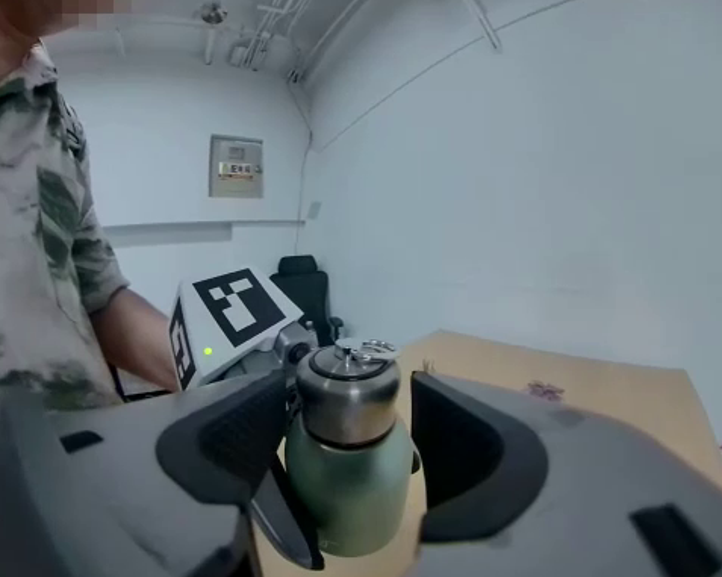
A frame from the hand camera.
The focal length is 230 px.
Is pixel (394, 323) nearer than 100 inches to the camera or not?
yep
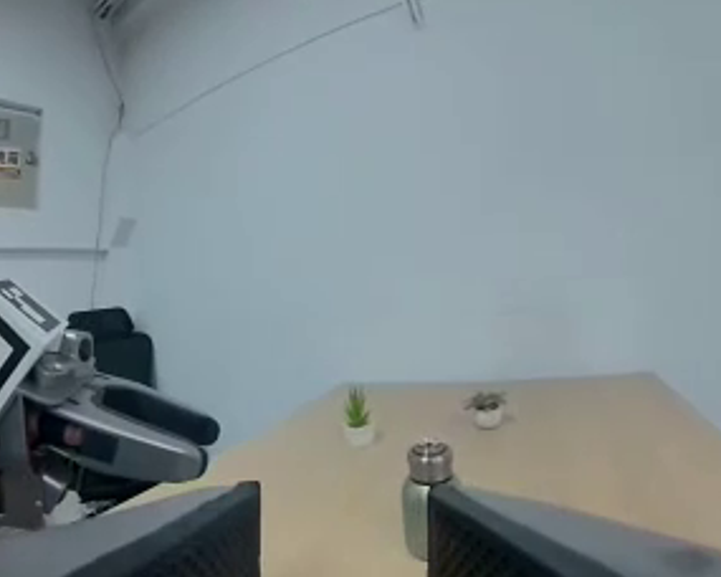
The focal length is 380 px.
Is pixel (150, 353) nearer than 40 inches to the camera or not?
nope
